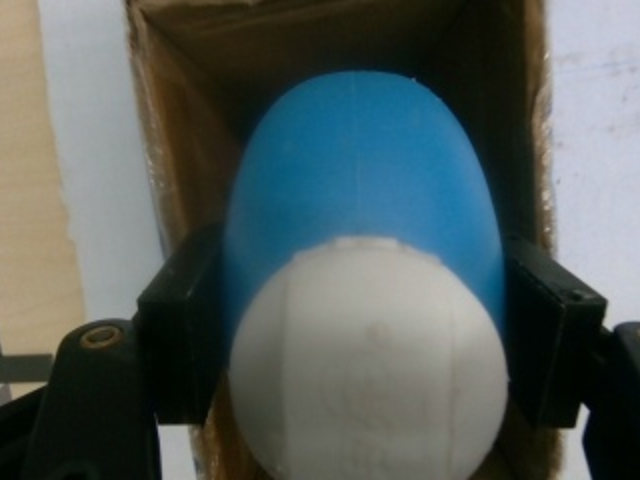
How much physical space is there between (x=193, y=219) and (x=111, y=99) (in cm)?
21.8

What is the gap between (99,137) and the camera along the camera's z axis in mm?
285

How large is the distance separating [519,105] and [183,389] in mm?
105

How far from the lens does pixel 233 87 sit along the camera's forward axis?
0.532ft

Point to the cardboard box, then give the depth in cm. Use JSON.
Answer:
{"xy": [185, 171], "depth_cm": 12.6}

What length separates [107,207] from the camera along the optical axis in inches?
11.45

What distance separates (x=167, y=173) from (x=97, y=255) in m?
0.214

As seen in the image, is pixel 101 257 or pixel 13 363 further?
pixel 13 363

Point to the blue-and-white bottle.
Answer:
(365, 301)

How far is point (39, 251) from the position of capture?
0.309 m

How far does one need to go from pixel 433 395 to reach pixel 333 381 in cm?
1.4

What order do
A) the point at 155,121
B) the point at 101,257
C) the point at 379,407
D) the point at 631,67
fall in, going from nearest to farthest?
the point at 379,407 → the point at 155,121 → the point at 631,67 → the point at 101,257

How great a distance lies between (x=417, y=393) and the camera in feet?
0.198

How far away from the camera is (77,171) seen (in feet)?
0.951

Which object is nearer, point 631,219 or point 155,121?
point 155,121

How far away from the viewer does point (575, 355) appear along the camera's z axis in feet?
0.246

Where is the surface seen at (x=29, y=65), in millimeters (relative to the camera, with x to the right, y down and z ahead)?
(-201, -121, 292)

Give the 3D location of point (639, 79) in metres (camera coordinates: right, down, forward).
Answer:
(0.188, -0.095, 0.259)

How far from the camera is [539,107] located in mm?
109
